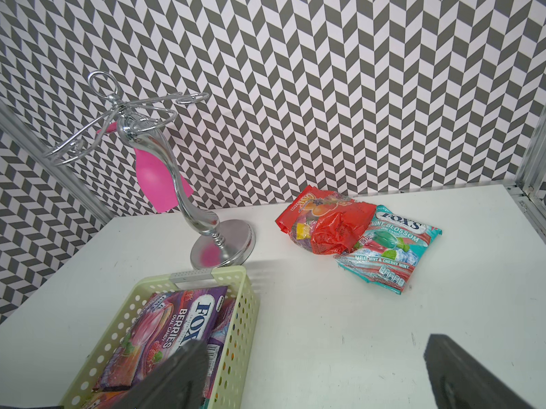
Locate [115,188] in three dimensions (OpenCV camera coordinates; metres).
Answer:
(-0.459, -0.040, 0.740)

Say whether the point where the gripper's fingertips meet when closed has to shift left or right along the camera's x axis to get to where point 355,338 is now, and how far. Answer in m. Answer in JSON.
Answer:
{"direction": "right", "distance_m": 0.108}

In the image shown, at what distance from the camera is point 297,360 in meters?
0.317

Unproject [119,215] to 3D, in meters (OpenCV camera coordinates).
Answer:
(-0.493, 0.038, 0.811)

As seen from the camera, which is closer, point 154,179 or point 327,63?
point 327,63

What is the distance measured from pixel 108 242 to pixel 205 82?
0.508 metres

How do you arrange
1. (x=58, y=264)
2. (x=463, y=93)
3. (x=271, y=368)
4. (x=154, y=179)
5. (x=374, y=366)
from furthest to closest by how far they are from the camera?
(x=58, y=264) > (x=154, y=179) > (x=463, y=93) > (x=271, y=368) > (x=374, y=366)

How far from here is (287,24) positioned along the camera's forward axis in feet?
1.269

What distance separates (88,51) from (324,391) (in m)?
0.689

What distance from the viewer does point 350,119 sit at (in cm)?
44.7

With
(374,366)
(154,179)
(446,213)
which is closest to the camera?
(374,366)

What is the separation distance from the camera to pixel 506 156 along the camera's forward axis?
0.406 m

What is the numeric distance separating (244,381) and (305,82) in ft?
1.540

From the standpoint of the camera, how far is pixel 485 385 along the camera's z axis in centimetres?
5.5

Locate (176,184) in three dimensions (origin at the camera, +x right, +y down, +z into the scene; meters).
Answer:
(-0.168, -0.032, 0.434)

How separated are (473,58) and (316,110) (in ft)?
0.867

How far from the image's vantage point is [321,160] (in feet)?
1.684

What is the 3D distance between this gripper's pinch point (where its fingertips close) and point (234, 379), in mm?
267

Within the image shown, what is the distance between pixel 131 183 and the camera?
709mm

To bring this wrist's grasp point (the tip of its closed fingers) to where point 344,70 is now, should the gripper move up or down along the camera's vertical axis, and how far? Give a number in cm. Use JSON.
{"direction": "up", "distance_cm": 27.6}

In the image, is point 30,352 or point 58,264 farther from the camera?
point 58,264

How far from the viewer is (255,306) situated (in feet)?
1.259

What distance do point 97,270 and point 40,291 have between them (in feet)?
0.432

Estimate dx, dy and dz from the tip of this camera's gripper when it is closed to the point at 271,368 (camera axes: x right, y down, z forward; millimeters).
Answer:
(-13, 165, 227)

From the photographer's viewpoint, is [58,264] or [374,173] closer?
[374,173]

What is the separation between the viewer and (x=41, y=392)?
40.4 cm

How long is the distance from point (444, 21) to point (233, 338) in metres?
0.528
